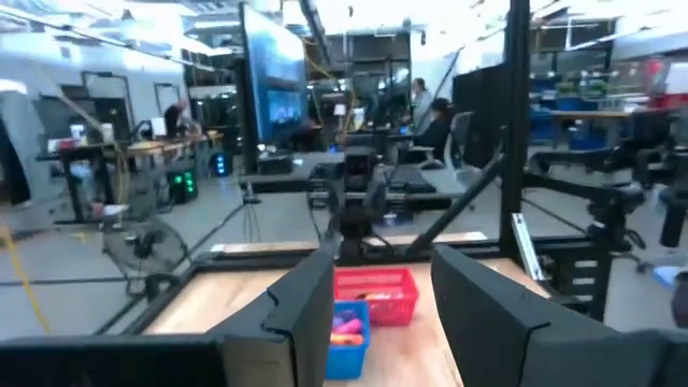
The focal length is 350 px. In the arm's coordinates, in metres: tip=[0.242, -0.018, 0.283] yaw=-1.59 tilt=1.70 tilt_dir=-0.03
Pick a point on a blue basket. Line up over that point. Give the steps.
Blue basket: at (345, 356)
Where the gripper would land: below the picture
Offset right in the picture ≈ -0.025 m
Offset up in the picture ≈ 0.280 m
Picture right, in the arm's axes = (cos(yaw), sin(yaw)) = (cos(-1.59), sin(-1.59)) = (-0.019, -1.000)
Picture up, in the arm's axes = (-sin(yaw), cos(yaw)) = (1.000, -0.019)
Move = offset right × picture right + offset up × picture up = -0.025 × (-0.019, -1.000) + 0.280 × (1.000, -0.019) = (0.280, 0.020) m
Goal = tip + move = (0.242, -0.018) + (0.280, 0.020) = (0.522, 0.002) m
Distance to move = √(0.280² + 0.020²) = 0.281 m
Lined up already (within 0.02 m)? 0.281 ≥ 0.02, so no
